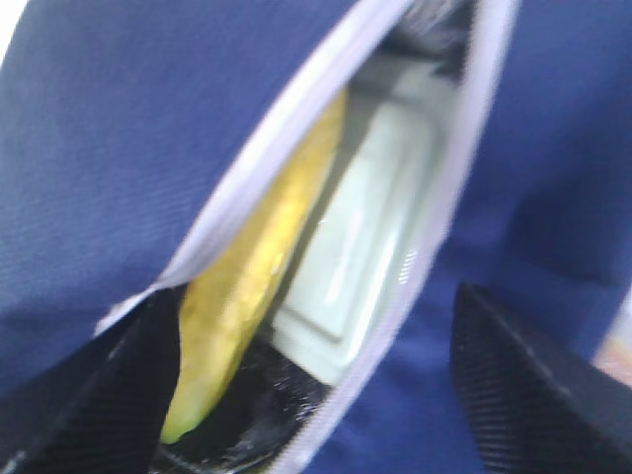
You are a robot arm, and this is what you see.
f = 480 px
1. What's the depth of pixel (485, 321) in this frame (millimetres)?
100mm
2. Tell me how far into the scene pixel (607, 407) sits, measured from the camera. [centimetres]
7.1cm
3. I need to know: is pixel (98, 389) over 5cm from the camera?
yep
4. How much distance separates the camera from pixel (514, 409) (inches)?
3.4in
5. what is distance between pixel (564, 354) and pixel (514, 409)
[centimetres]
1.3cm
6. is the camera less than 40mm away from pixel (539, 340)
nope
